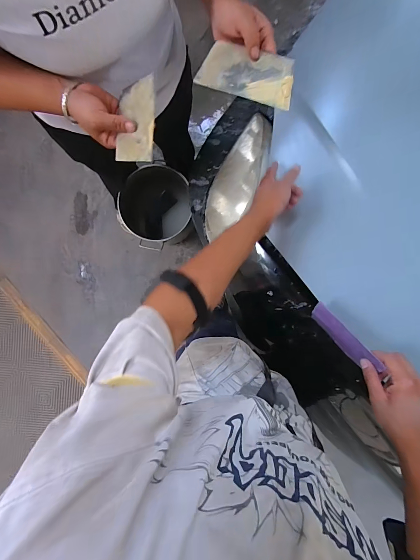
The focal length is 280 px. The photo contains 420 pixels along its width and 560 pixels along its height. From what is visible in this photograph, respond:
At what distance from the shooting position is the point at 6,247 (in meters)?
1.435

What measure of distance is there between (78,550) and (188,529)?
6.8 cm

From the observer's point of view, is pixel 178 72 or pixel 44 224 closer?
pixel 178 72

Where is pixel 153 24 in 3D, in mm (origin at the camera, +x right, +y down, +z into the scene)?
(-84, -378, 413)

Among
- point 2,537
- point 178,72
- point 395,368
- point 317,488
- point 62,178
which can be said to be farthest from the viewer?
point 62,178

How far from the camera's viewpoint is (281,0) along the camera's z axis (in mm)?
1395

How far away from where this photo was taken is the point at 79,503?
0.168 metres

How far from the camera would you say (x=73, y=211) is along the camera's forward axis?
143.0 centimetres

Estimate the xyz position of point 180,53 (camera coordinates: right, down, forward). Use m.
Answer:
(-0.062, -0.467, 0.577)

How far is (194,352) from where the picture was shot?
0.548 metres

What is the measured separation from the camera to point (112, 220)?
142.1cm

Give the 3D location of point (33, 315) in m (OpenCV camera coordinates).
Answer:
(-0.908, 0.181, 1.434)

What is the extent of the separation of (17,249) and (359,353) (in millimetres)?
1601

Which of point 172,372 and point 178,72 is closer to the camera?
point 172,372

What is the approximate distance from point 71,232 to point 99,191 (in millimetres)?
257

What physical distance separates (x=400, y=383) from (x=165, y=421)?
1.147 ft

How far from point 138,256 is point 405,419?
4.166ft

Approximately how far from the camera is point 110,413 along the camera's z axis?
0.214 metres

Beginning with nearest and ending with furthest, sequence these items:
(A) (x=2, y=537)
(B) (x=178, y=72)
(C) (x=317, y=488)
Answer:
(A) (x=2, y=537) < (C) (x=317, y=488) < (B) (x=178, y=72)

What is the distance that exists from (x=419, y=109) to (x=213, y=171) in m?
0.525

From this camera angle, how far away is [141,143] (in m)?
0.397

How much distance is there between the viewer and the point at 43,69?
0.402 metres

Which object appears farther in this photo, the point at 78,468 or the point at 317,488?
the point at 317,488
